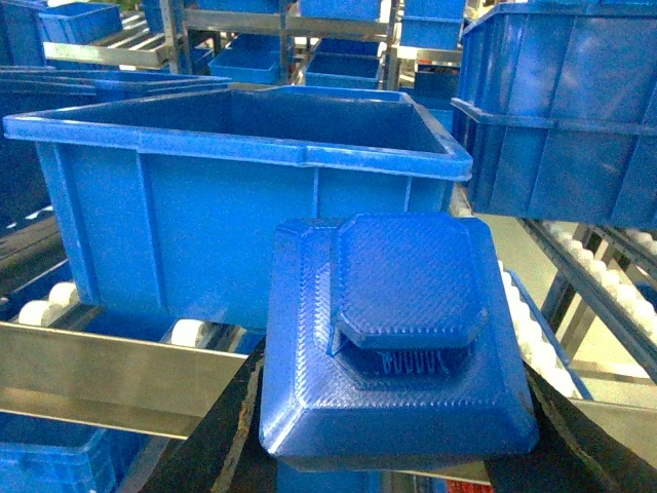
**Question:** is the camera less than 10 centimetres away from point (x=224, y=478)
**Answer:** Yes

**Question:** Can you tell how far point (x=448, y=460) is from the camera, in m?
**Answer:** Approximately 0.070 metres

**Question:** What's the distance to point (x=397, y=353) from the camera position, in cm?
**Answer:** Approximately 6.4 centimetres

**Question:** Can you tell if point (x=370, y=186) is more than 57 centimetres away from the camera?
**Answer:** No

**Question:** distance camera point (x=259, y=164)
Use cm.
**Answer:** Approximately 28.8 centimetres

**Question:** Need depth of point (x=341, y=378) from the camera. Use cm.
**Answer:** Approximately 6.4 centimetres

